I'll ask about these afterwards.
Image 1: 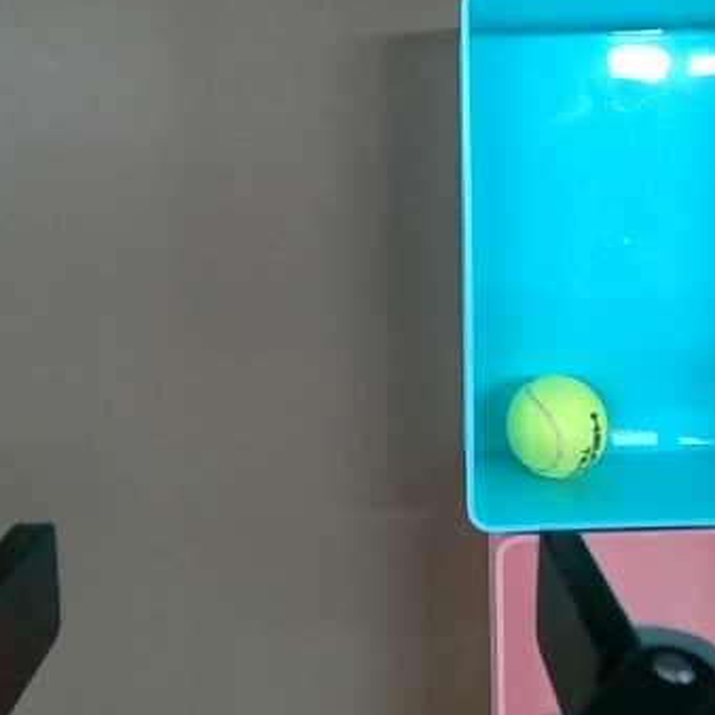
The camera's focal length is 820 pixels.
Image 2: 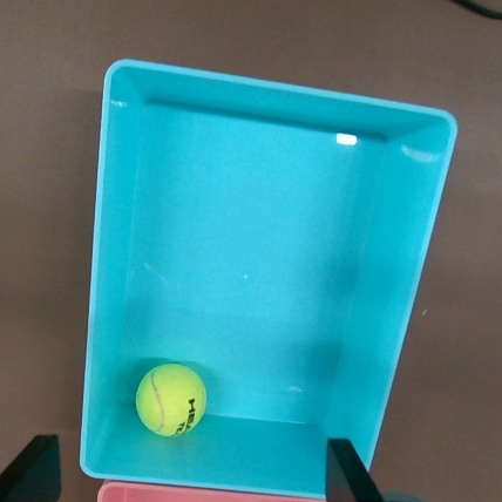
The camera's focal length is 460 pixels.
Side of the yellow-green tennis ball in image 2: left.
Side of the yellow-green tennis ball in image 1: right.
